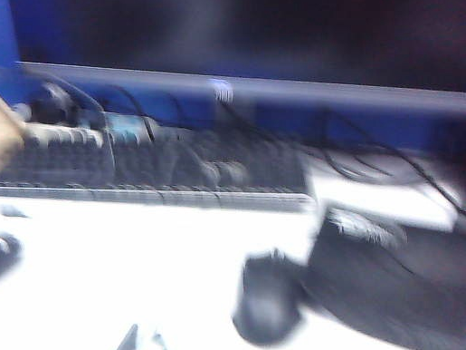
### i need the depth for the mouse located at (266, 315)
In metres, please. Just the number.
0.347

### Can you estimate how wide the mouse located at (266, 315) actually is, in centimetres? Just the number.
5.1

